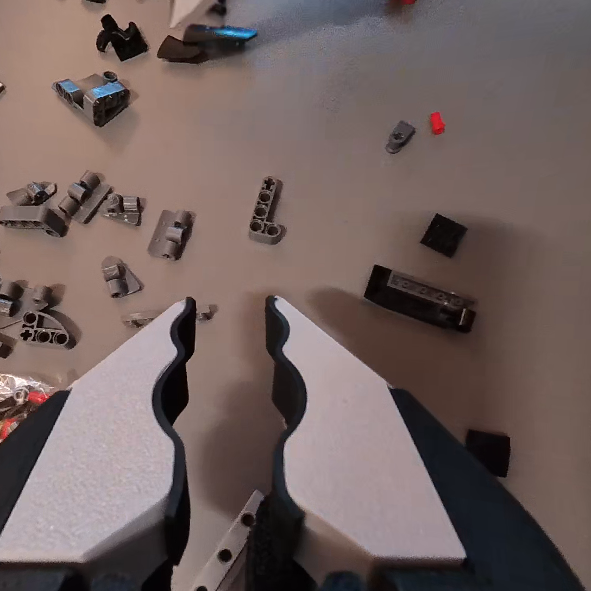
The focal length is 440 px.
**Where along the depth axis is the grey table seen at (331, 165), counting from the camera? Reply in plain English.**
I'd estimate 9.3 in.

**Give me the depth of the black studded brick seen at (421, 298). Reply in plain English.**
It's about 8.2 in away.

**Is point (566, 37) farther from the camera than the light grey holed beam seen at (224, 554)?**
yes

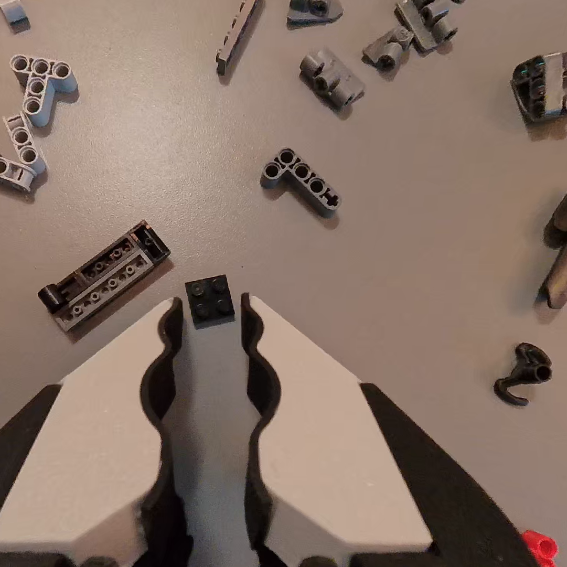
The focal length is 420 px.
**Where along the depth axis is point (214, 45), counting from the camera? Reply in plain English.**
I'd estimate 7.3 in.

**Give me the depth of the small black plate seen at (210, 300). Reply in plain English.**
It's about 6.2 in away.

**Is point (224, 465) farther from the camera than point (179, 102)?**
no

